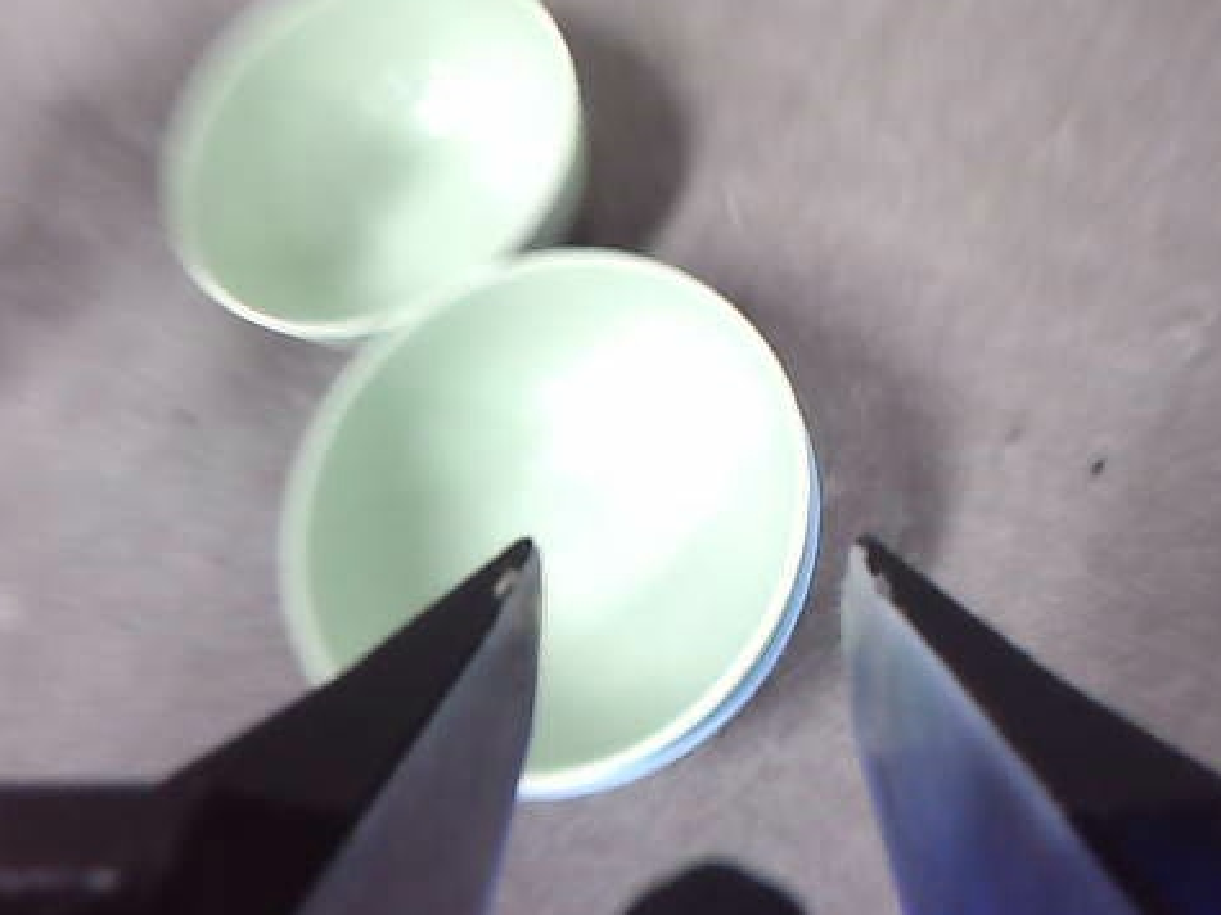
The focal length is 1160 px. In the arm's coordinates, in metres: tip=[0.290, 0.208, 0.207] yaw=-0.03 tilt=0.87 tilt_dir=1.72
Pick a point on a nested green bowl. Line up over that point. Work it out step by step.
Nested green bowl: at (543, 502)
Spot straight below the gripper: (837, 787)
Offset right in the picture ≈ -0.083 m
Offset up in the picture ≈ 0.081 m
Picture right, in the arm's axes = (cos(yaw), sin(yaw)) = (cos(-0.03), sin(-0.03)) = (1.000, -0.030)
Picture up, in the arm's axes = (-sin(yaw), cos(yaw)) = (0.030, 1.000)
Move = offset right * picture right + offset up * picture up = -0.083 * (1.000, -0.030) + 0.081 * (0.030, 1.000) = (-0.081, 0.083) m
Goal = tip + move = (0.290, 0.208) + (-0.081, 0.083) = (0.209, 0.291) m
Length of the move = sqrt((-0.081)^2 + 0.083^2) = 0.116 m
Lined up to begin with (within 0.02 m)? 0.116 >= 0.02, so no
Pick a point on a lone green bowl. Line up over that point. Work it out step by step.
Lone green bowl: at (368, 137)
Spot straight below the gripper: (837, 787)
Offset right in the picture ≈ -0.153 m
Offset up in the picture ≈ 0.215 m
Picture right, in the arm's axes = (cos(yaw), sin(yaw)) = (cos(-0.03), sin(-0.03)) = (1.000, -0.030)
Picture up, in the arm's axes = (-sin(yaw), cos(yaw)) = (0.030, 1.000)
Move = offset right * picture right + offset up * picture up = -0.153 * (1.000, -0.030) + 0.215 * (0.030, 1.000) = (-0.147, 0.220) m
Goal = tip + move = (0.290, 0.208) + (-0.147, 0.220) = (0.143, 0.428) m
Length of the move = sqrt((-0.147)^2 + 0.220^2) = 0.265 m
Lined up to begin with (within 0.02 m)? 0.265 >= 0.02, so no
